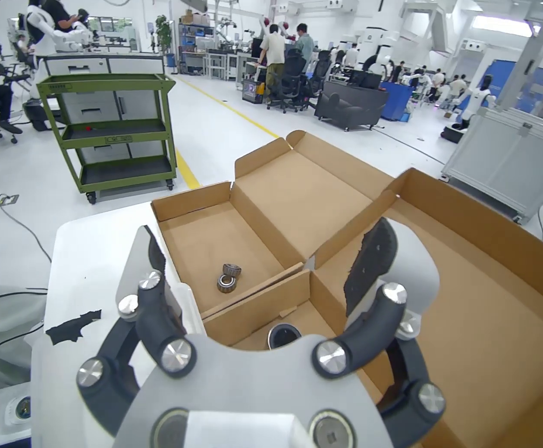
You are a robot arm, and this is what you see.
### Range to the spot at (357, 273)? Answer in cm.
10.0 centimetres

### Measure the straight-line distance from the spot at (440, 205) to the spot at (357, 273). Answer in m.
0.300 metres

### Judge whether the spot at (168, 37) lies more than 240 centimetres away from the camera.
yes

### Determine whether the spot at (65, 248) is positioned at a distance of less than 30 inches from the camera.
yes

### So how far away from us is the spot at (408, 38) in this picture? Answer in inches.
176.7 inches

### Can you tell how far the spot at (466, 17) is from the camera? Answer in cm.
400.8 centimetres

